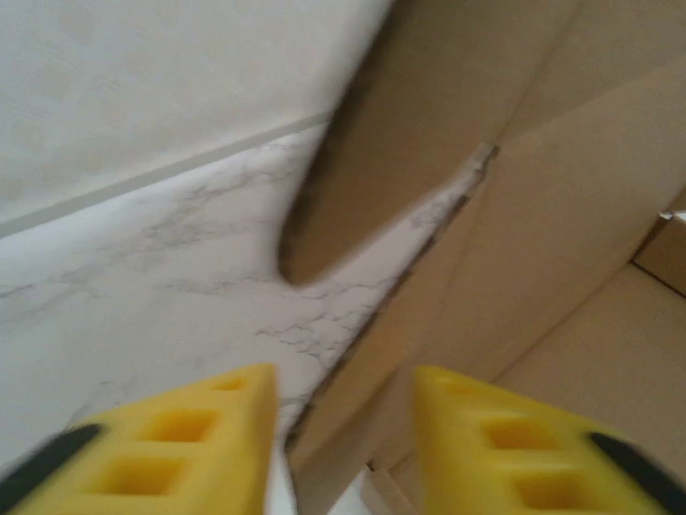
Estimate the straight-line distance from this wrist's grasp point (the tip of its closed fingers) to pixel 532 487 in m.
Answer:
0.045

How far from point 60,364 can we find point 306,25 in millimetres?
354

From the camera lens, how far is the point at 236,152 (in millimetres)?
406

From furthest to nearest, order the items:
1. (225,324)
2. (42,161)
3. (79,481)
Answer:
(42,161)
(225,324)
(79,481)

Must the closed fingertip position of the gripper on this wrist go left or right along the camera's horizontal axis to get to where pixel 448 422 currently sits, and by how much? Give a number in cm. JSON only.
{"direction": "right", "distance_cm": 1.7}

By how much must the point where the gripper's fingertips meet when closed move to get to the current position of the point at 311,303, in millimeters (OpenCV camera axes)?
(-22, 3, 199)

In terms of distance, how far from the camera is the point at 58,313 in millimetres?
278

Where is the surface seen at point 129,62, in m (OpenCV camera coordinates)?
(-0.169, -0.153, 0.330)

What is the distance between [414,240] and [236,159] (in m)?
0.186

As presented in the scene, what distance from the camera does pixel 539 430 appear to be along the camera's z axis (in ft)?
0.222

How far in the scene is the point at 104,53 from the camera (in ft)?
1.035

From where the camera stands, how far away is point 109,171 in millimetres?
376

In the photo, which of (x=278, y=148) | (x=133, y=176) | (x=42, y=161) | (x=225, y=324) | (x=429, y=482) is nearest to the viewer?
(x=429, y=482)

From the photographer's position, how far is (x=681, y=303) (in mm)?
289

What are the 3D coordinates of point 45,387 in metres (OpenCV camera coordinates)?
(-0.175, 0.078, 0.245)

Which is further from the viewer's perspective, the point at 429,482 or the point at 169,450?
the point at 429,482

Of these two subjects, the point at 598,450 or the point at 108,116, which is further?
the point at 108,116

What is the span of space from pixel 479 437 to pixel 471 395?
0.51 inches

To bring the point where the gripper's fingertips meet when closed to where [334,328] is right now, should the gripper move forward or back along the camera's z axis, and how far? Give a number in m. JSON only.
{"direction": "forward", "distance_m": 0.186}

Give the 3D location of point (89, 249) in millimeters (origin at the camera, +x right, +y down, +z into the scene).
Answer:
(-192, -5, 316)

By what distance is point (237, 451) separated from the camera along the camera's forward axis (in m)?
0.066

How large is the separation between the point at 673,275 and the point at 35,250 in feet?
1.523

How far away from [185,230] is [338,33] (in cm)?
26.1

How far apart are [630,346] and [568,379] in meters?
0.055

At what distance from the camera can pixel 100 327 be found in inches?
10.74

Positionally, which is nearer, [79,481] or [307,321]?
[79,481]

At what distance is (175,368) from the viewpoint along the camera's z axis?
0.842ft
